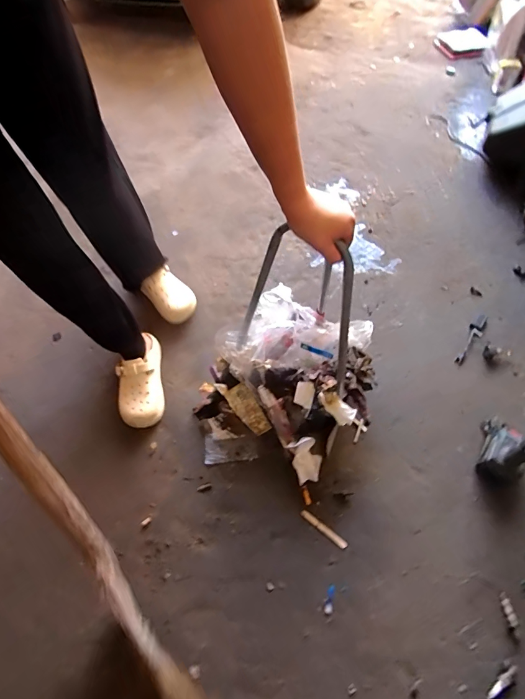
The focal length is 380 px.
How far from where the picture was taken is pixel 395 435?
0.893 m

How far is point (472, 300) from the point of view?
1054mm

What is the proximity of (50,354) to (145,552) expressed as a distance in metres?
0.579

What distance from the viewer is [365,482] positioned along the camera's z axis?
0.848 meters

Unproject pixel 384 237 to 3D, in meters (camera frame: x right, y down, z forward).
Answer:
(0.387, -0.355, 1.194)

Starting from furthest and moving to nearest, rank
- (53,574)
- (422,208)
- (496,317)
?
(422,208), (496,317), (53,574)

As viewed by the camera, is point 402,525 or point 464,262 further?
point 464,262

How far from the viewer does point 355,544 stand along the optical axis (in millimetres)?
793

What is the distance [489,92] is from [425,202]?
0.758 metres

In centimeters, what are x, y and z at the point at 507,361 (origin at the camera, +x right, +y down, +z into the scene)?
(61.7, 3.0, 94.8)

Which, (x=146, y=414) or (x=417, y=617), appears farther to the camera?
(x=146, y=414)

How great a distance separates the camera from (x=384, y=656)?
0.701 meters

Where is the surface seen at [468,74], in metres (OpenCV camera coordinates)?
(0.931, -1.247, 1.693)

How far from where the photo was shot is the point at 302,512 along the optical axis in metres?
0.825

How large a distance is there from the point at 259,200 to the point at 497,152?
0.804m

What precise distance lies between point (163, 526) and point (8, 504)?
363 mm

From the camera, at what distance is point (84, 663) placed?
71.3 centimetres

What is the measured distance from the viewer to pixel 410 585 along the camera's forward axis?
75.4 cm

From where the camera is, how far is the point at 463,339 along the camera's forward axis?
3.256 feet

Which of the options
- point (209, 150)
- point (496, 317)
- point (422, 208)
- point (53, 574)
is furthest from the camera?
point (209, 150)

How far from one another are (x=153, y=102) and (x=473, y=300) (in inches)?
64.82

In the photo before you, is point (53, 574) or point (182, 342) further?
point (182, 342)

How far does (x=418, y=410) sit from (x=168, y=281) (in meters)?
0.731
